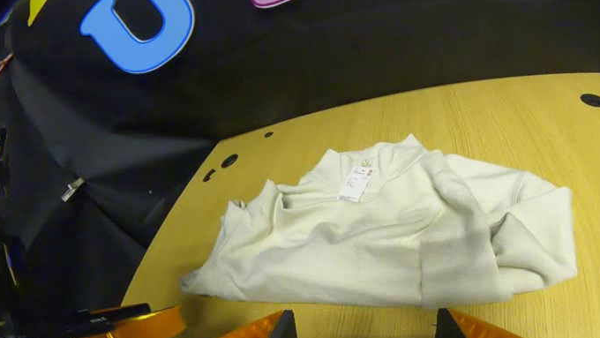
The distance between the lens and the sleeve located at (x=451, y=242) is twenty-six centimetres.
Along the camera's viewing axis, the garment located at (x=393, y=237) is thirty-one centimetres out.
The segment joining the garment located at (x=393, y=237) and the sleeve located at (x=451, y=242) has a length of seven centimetres.
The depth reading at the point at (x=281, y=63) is fifty-four centimetres.
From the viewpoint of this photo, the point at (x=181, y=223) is sixty-two centimetres away.
